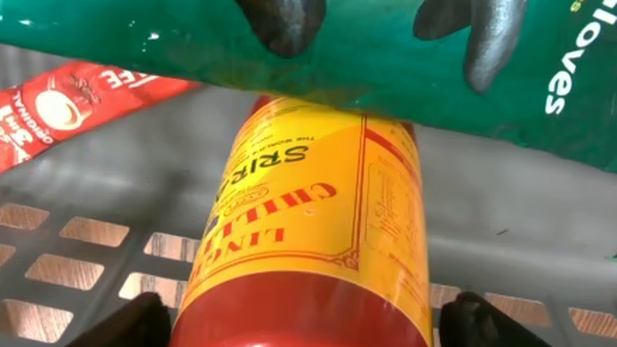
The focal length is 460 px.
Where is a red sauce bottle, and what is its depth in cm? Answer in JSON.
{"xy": [302, 330], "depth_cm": 7.1}
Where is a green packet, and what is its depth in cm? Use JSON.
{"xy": [530, 23], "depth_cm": 10.3}
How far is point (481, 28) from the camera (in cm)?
9.8
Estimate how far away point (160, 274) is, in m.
0.180
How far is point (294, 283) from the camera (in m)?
0.076
